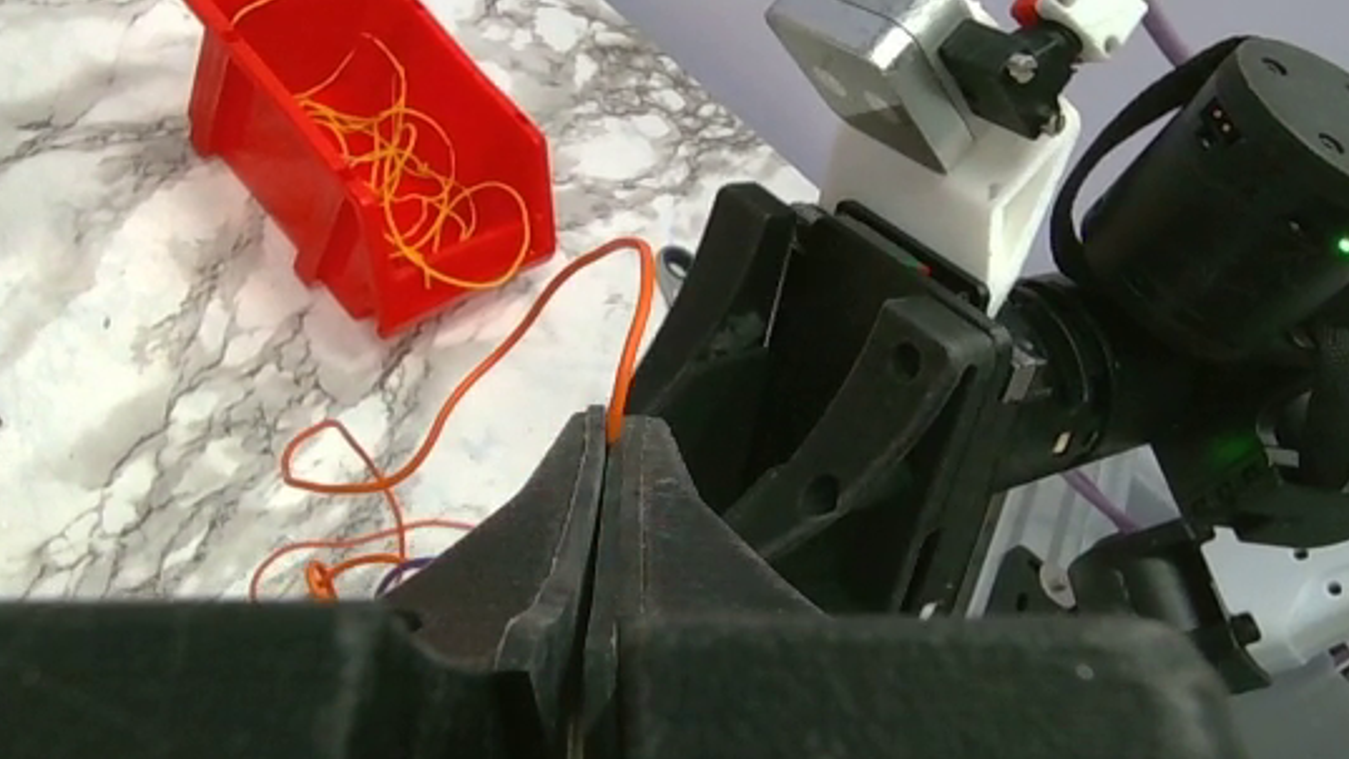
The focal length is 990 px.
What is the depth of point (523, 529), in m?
0.097
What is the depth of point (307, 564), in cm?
40.3
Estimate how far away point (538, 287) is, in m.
0.559
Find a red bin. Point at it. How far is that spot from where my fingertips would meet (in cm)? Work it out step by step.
Where the fingertips would meet: at (620, 443), depth ≈ 14.9 cm
Red bin: at (267, 119), depth ≈ 45.6 cm
Ahead = object depth - fingertip depth = 45.6 - 14.9 = 30.7 cm
Right of the fingertips ≈ -17.7 cm
Down from the fingertips ≈ -11.1 cm
Straight-line distance = √(ahead² + right² + down²) = √(30.7² + (-17.7)² + (-11.1)²) = 37.1 cm
